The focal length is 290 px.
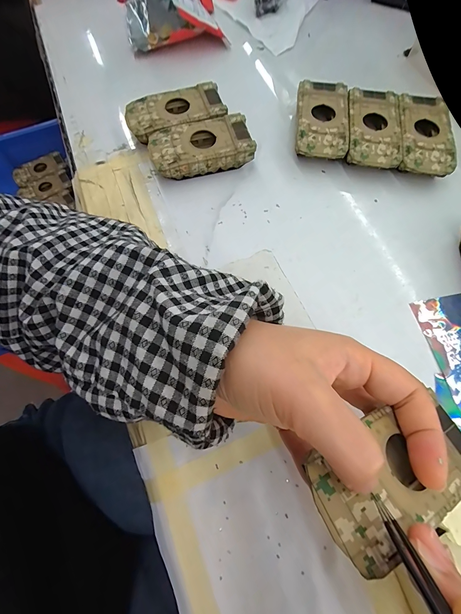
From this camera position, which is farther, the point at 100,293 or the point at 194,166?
the point at 194,166

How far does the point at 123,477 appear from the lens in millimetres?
286

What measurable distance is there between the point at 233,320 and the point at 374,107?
11.96 inches

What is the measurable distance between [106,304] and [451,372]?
253mm

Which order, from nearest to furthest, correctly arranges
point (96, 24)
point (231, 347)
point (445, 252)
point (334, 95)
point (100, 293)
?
point (231, 347) < point (100, 293) < point (445, 252) < point (334, 95) < point (96, 24)

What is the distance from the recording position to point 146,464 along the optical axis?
19.8 centimetres

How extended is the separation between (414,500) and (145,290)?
16.0cm

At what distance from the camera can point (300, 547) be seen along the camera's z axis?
0.595 feet

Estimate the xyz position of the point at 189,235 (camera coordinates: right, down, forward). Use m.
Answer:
(-0.037, -0.065, 0.262)

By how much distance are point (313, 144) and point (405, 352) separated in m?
0.207

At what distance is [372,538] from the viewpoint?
0.387ft

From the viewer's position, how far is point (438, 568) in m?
0.101

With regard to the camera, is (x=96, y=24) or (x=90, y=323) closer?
(x=90, y=323)

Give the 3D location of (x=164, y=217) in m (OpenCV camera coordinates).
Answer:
(-0.062, -0.083, 0.268)

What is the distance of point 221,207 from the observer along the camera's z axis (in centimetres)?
27.4

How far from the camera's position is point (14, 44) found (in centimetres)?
60.9

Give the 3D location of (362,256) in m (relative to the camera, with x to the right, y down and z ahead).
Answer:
(0.118, -0.045, 0.257)

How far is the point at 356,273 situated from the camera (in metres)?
0.251

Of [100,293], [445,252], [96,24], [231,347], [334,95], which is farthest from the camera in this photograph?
[96,24]

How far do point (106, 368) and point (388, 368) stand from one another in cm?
14.5

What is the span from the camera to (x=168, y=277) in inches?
5.94

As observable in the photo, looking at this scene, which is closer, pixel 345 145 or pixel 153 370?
pixel 153 370

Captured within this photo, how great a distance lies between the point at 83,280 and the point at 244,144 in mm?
198
